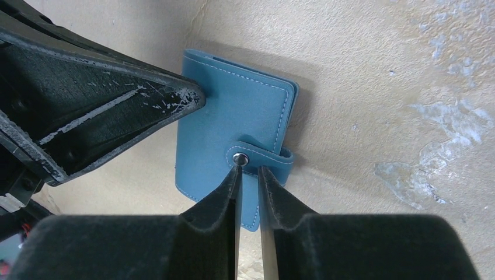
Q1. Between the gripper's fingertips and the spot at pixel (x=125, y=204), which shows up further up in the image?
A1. The gripper's fingertips are further up in the image.

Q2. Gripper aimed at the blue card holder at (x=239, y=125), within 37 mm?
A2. yes

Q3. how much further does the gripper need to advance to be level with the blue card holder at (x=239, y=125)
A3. That'd be 0.8 in.

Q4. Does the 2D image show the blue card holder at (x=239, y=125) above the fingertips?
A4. Yes.

